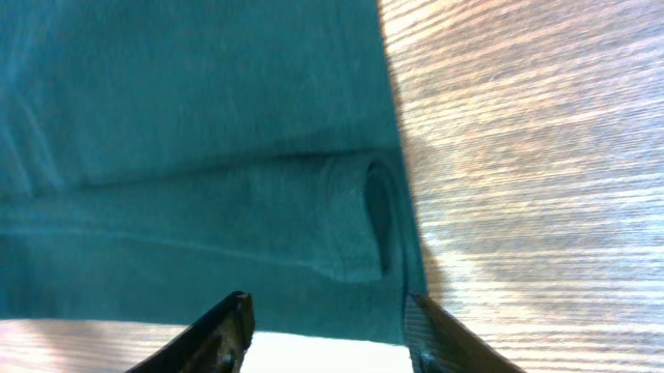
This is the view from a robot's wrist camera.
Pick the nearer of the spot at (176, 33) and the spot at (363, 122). I'd say the spot at (363, 122).
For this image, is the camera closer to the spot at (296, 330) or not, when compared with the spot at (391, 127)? no
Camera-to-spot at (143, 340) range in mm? Around 245 mm.
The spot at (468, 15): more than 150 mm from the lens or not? no
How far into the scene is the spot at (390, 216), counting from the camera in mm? About 140 mm.
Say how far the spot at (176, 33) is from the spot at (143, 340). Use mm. Around 214 mm.
